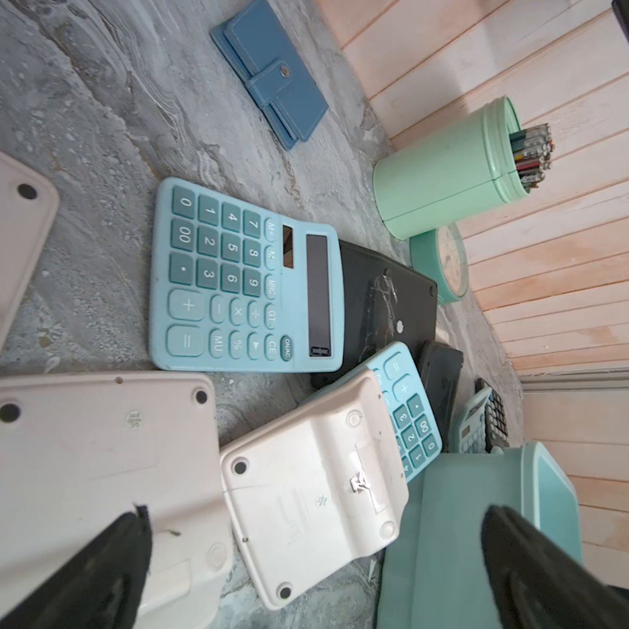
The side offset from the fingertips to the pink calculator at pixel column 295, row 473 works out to 0.6 inches left.
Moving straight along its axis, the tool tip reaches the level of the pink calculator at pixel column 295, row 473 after 4.3 inches.
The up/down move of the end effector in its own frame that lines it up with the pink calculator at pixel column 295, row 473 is 4.3 inches down.
